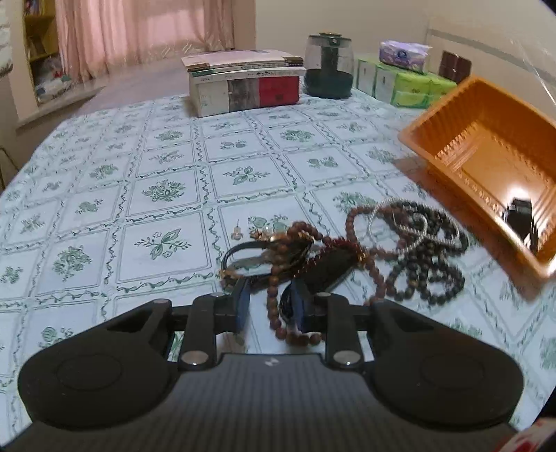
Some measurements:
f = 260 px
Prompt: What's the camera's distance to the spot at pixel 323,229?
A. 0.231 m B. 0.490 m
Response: A. 0.231 m

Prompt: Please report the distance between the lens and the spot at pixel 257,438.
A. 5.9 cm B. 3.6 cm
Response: B. 3.6 cm

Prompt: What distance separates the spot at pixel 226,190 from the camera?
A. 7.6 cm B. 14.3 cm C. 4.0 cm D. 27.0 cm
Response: D. 27.0 cm

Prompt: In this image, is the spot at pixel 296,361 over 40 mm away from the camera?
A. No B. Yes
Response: B. Yes

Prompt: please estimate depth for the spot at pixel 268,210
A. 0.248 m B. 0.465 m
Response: A. 0.248 m

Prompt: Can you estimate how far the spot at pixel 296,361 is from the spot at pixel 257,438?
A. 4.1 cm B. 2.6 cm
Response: B. 2.6 cm

